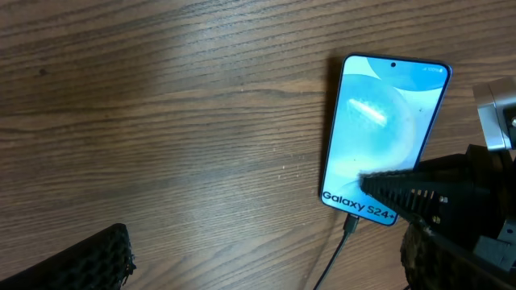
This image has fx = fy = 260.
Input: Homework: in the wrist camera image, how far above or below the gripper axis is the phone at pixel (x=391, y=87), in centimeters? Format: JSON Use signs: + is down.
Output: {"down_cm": -2.3}
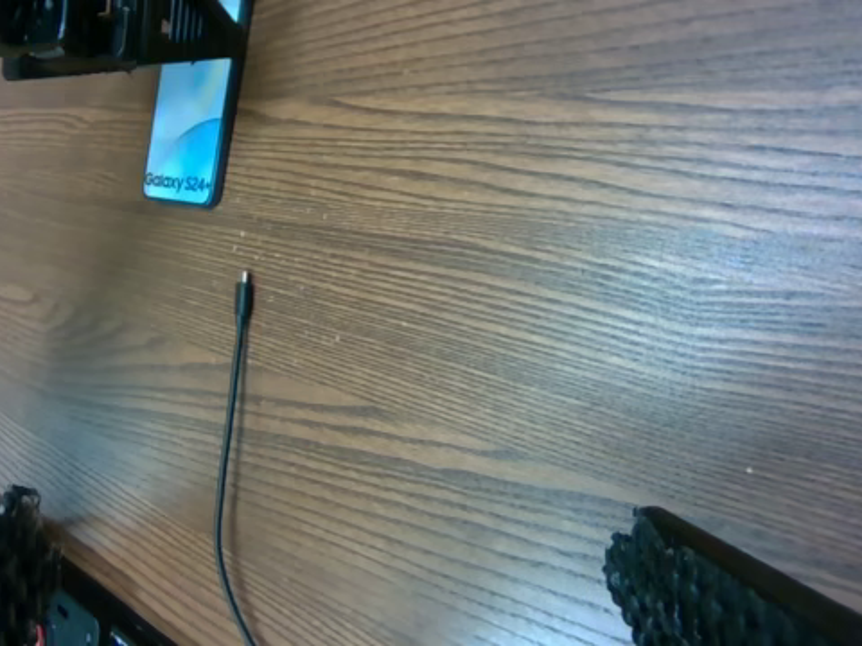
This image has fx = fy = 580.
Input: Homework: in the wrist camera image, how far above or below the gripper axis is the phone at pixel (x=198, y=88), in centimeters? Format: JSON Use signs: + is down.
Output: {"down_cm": -5.1}
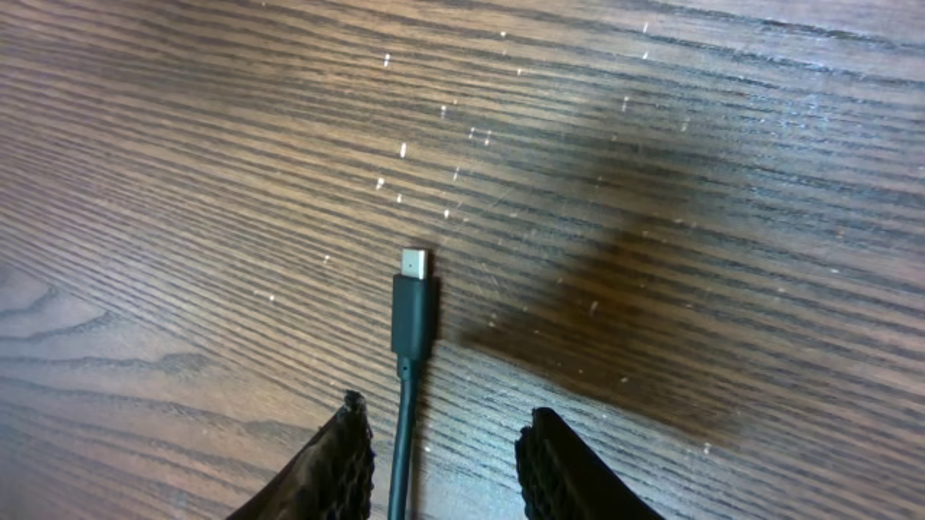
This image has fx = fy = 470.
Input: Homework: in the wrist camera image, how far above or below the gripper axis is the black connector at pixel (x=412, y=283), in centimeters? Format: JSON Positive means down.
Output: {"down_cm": -1.6}
